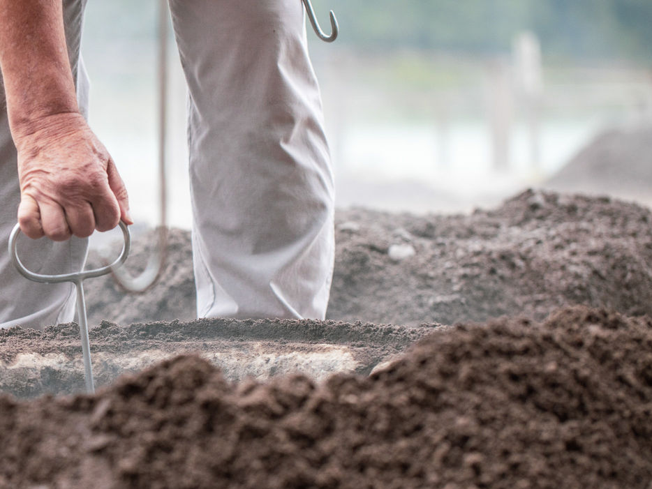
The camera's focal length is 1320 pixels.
how big is the curved metal loop located at 65,275 lengthwise
(in cm) Tell me briefly.
I make the curved metal loop located at 65,275 about 10.5 cm.

I want to know how far the curved metal loop located at 65,275 is from the camera. (in cm) Tell me briefly.
Maybe 119.3 cm.

